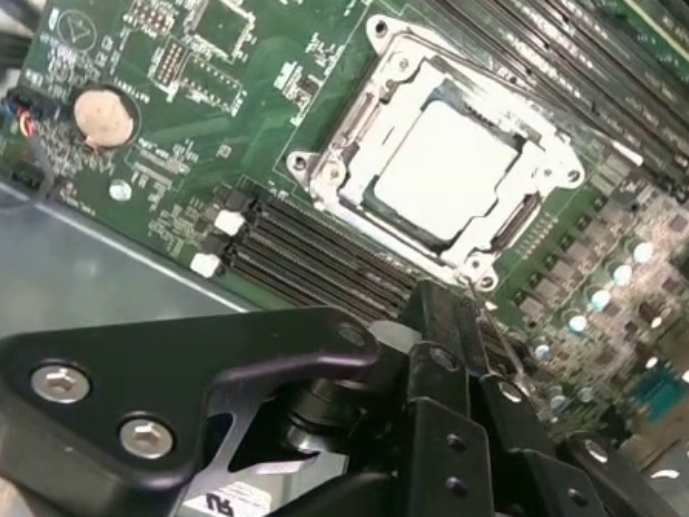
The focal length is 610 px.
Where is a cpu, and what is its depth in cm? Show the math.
Location: (444, 173)
Edges: (412, 223), (480, 124)
Size in the image = √((480 - 412)² + (223 - 124)²) = 120 px
Physical size ≈ 4.5 cm
Depth = focal length · physical size / size in the image = 610 · 4.5 / 120 = 22.9 cm
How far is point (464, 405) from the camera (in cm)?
11.5
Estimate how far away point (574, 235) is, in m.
0.262
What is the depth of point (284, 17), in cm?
21.1
